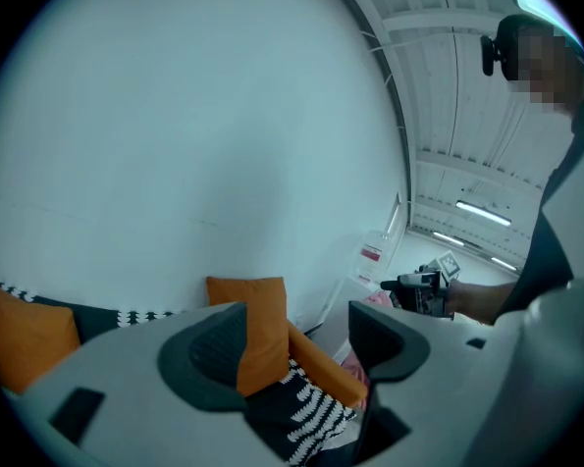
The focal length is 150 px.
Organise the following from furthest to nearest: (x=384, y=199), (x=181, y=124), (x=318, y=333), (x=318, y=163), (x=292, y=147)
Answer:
1. (x=384, y=199)
2. (x=318, y=333)
3. (x=318, y=163)
4. (x=292, y=147)
5. (x=181, y=124)

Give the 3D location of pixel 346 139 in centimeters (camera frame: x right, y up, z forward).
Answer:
(32.9, 56.9, 77.3)

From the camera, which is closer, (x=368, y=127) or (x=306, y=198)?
(x=306, y=198)

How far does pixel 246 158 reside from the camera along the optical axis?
1.502 feet

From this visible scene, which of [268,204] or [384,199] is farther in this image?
[384,199]

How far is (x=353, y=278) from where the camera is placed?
1202 mm

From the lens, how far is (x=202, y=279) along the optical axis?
48.9 centimetres

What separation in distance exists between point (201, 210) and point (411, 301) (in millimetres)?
667

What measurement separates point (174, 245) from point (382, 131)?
1687 mm

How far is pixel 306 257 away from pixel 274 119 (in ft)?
2.382

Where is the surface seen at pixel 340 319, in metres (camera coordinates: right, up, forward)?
(0.428, -0.777, 1.187)

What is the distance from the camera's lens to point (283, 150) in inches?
21.13

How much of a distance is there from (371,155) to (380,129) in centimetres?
31.0

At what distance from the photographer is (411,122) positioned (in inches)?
44.24

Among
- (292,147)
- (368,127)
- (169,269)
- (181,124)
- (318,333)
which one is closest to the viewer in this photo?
(181,124)

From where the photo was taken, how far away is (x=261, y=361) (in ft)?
1.568

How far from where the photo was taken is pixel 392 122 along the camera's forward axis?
118.1 centimetres

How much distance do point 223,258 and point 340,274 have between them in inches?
46.29

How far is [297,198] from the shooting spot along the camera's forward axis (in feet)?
2.223

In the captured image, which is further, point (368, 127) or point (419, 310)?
point (368, 127)

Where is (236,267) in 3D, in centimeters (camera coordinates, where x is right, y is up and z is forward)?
(-22.6, -13.7, 57.3)

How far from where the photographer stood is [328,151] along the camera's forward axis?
0.704 meters
